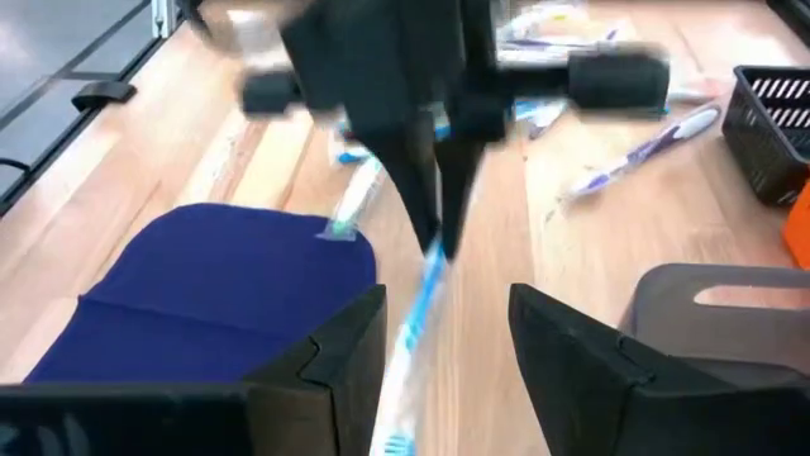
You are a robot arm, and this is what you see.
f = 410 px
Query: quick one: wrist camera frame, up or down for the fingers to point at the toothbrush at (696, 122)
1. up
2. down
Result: 1
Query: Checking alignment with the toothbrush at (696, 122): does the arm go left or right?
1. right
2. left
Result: 1
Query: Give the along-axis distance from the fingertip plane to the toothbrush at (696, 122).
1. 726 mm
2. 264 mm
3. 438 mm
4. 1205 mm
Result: 2
